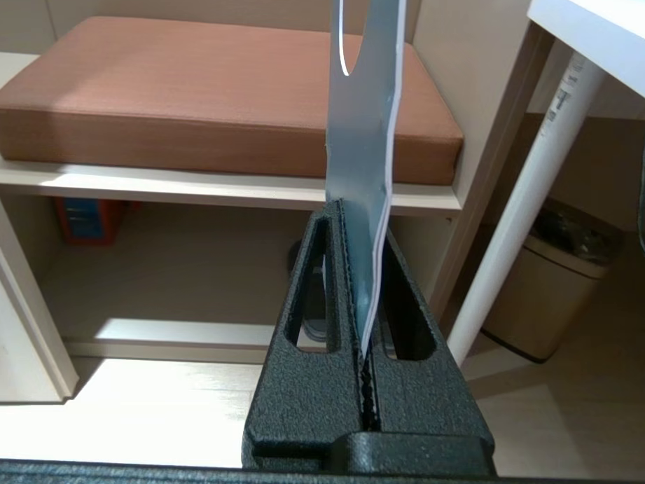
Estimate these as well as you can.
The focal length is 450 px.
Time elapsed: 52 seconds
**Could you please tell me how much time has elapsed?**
52 seconds

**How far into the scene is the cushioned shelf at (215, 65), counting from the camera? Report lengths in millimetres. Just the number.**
769

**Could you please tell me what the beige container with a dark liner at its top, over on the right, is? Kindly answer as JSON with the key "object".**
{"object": "trash bin"}

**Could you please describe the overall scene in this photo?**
A black gripper is holding a thin, flat, grey-blue piece upright in front of a light-coloured shelving unit. The unit has a reddish-brown cushion on top and an open compartment below with a few items inside. To the right, there is a white table leg and a bin standing in the shade.

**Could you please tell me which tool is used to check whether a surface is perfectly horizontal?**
A spirit level

